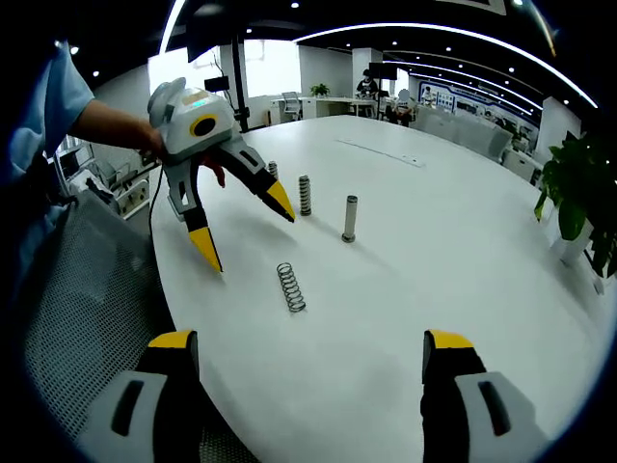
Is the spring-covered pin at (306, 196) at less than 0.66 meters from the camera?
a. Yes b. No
a. Yes
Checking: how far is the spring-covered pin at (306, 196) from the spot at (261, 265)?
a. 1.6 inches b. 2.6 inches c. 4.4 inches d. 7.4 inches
c. 4.4 inches
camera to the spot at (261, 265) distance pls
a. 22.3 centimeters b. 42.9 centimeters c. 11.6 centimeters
a. 22.3 centimeters
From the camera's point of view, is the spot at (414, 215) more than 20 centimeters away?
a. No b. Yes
b. Yes
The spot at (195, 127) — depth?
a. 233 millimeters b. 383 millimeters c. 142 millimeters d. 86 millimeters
c. 142 millimeters
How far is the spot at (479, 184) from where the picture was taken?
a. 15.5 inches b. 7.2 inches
a. 15.5 inches
